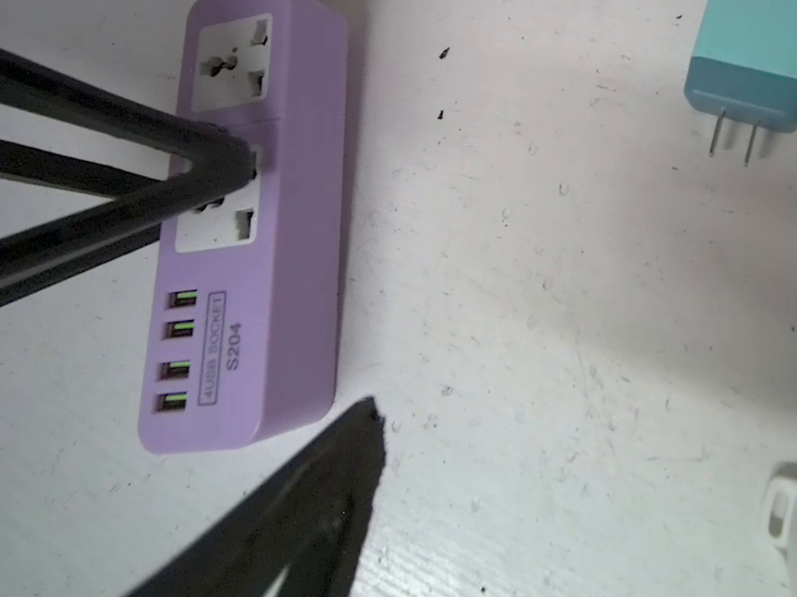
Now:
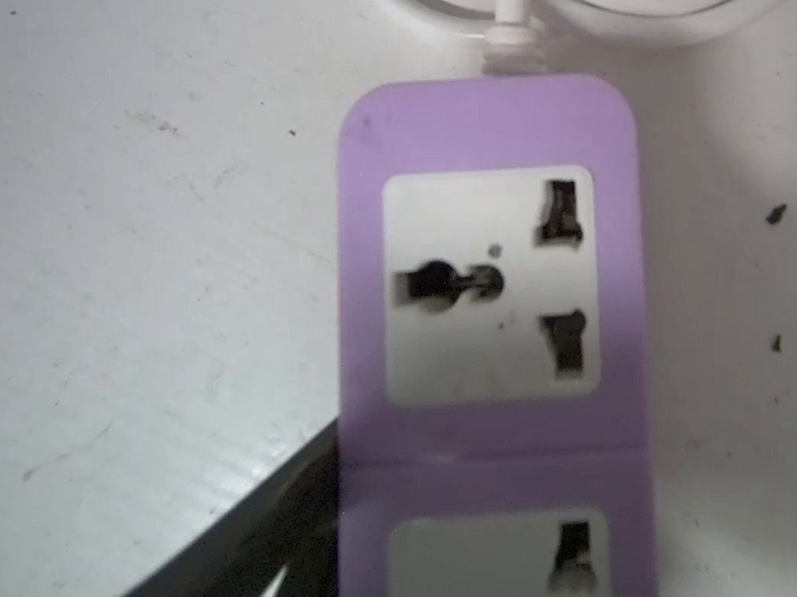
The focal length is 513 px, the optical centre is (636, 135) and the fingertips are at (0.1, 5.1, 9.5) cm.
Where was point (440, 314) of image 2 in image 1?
[214, 76]
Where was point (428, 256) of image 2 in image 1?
[212, 55]
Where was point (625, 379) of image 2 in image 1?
[274, 93]
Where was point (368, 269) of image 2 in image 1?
[191, 63]
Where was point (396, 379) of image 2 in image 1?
[195, 102]
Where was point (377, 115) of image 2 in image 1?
[200, 5]
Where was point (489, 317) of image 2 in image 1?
[229, 75]
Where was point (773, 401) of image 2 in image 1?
[436, 143]
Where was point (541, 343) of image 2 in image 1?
[248, 83]
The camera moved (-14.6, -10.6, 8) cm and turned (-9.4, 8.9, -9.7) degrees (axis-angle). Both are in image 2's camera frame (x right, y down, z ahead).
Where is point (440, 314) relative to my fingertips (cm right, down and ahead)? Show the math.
Same point in image 1: (214, 76)
Lens distortion: small
Without the rotation = (214, 76) rotated by (9.4, -8.9, 9.7) degrees = (61, -124)
Disparity in y = -124 - 314 = -438 px
Pixels from centre = -124 - 135 = -259 px
Depth = (focal length * move down - pixels from centre * move ahead) / disparity = (513 * (-10.6) - (-259) * 8) / (-438) = (-5437.8 - (-2072)) / (-438) = -3365.8 / (-438) = 7.7 cm
Right of the camera: about -2.9 cm
Down from the camera: about 2.5 cm
From the fingertips = (right, down, depth) - fingertips = (-2.9, 2.5, 7.7) - (0.1, 5.1, 9.5) = (-3.0, -2.6, -1.8) cm
Would closing now pinch that exact spot? no
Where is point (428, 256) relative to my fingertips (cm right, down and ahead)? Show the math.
Same point in image 1: (212, 55)
Lens distortion: small
Without the rotation = (212, 55) rotated by (9.4, -8.9, 9.7) degrees = (58, -151)
Disparity in y = -151 - 256 = -407 px
Pixels from centre = -151 - 135 = -286 px
Depth = (focal length * move down - pixels from centre * move ahead) / disparity = (513 * (-10.6) - (-286) * 8) / (-407) = (-5437.8 - (-2288)) / (-407) = -3149.8 / (-407) = 7.7 cm
Right of the camera = (x - centre x) * depth / focal length = (428 - 636) * 7.7 / 513 = -3.1 cm
Down from the camera = (y - centre y) * depth / focal length = (256 - 135) * 7.7 / 513 = 1.8 cm
From the fingertips = (right, down, depth) - fingertips = (-3.1, 1.8, 7.7) - (0.1, 5.1, 9.5) = (-3.2, -3.3, -1.8) cm
Would closing now pinch that exact spot? no
